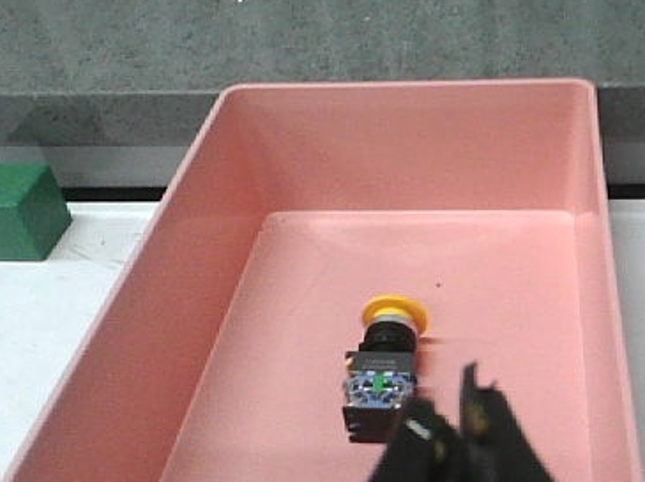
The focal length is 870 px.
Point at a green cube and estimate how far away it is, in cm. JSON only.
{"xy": [11, 210], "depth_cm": 57.1}
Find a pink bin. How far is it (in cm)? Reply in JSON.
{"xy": [188, 465], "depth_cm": 44.6}
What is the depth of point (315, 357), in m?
0.50
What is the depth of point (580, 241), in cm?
54.6
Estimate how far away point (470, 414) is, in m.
0.11
